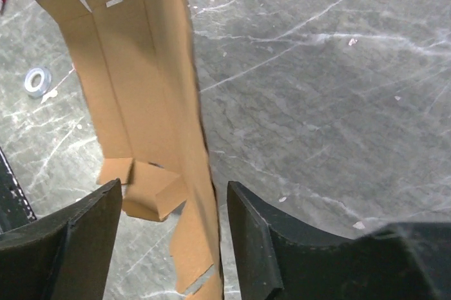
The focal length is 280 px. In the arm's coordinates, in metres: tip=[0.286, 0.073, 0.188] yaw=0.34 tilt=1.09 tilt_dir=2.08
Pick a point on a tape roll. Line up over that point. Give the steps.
Tape roll: at (37, 90)
Spot straight below the gripper: (231, 198)
Offset right in the picture ≈ -0.298 m
Offset up in the picture ≈ 0.172 m
Picture right, in the arm's axes = (cos(yaw), sin(yaw)) = (cos(0.34), sin(0.34)) = (0.943, 0.333)
Picture up, in the arm's axes = (-sin(yaw), cos(yaw)) = (-0.333, 0.943)
Move = offset right · picture right + offset up · picture up = -0.298 · (0.943, 0.333) + 0.172 · (-0.333, 0.943) = (-0.338, 0.063) m
New position = tip + move = (0.286, 0.073) + (-0.338, 0.063) = (-0.052, 0.136) m
Length of the move = √((-0.338)² + 0.063²) = 0.344 m
Already lined up (within 0.02 m)? 0.344 ≥ 0.02, so no
